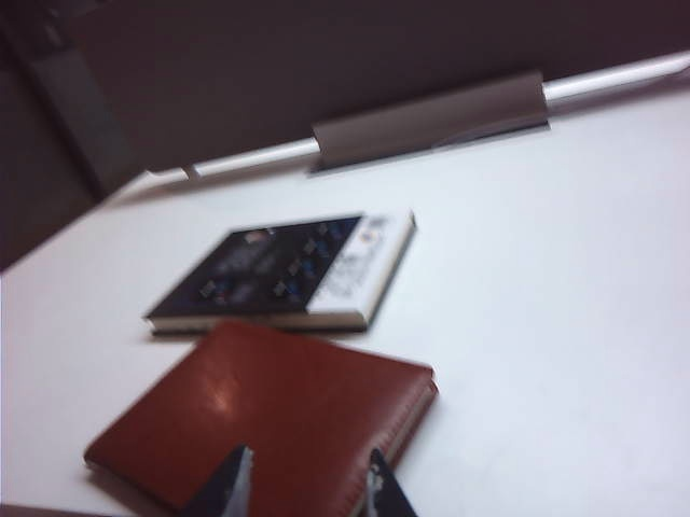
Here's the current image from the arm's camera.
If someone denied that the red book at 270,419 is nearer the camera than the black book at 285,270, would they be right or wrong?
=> Wrong
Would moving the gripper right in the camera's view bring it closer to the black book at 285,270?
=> No
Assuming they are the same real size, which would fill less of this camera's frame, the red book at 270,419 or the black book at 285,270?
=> The black book
